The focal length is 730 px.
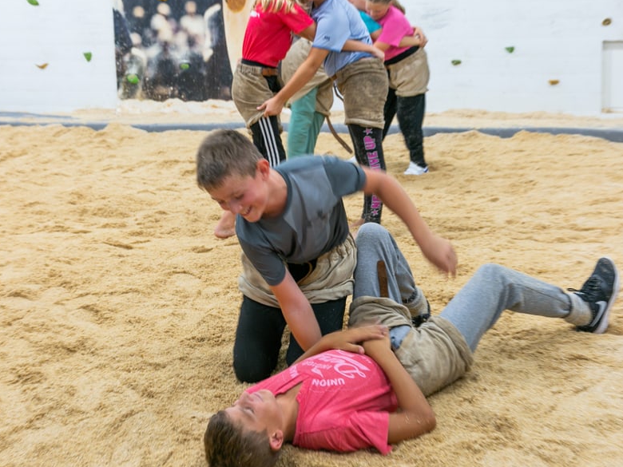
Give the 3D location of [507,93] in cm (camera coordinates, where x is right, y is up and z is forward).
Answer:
(212, 152, 783)

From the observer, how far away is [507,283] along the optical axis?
240 cm

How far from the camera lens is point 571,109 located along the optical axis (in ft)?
25.2

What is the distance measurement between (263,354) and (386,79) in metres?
2.26

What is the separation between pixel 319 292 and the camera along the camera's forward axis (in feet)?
8.14

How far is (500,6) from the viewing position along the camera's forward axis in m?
7.71

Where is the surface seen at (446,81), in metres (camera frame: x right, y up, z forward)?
(1.49, 1.68, 8.00)

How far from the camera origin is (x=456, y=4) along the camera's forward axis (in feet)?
25.8

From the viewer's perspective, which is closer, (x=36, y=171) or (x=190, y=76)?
(x=36, y=171)

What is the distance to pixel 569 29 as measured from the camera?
24.7ft

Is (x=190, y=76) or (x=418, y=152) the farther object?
(x=190, y=76)

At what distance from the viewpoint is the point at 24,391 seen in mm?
2412

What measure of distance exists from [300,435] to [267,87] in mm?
2293

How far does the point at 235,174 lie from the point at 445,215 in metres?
2.64

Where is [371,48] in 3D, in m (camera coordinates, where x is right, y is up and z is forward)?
(0.33, 1.00, 3.94)

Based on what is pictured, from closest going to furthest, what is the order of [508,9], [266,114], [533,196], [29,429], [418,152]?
[29,429] < [266,114] < [533,196] < [418,152] < [508,9]

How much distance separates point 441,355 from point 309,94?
2.26m

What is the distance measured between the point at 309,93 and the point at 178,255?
1.16 m

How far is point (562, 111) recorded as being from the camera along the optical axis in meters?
7.70

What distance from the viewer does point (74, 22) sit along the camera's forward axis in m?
8.90

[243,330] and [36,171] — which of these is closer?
[243,330]

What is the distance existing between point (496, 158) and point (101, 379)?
171 inches

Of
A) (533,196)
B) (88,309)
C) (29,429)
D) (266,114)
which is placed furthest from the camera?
(533,196)
